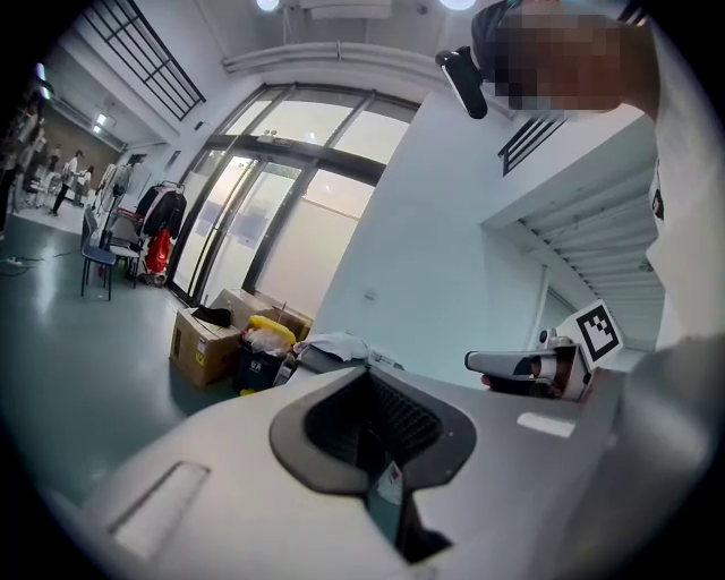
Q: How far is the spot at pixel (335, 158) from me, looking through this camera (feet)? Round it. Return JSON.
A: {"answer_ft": 6}
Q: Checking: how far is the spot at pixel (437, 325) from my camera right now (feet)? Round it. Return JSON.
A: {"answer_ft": 5}
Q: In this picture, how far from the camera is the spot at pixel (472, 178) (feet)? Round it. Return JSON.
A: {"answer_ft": 5}
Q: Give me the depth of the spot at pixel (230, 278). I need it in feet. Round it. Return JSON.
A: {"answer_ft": 6}
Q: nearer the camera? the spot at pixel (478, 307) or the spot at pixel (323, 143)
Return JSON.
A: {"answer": "spot at pixel (478, 307)"}
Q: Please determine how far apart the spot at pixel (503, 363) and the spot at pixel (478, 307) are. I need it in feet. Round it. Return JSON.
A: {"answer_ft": 6}
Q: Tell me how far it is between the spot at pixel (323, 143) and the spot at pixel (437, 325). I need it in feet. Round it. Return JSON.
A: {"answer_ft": 9}
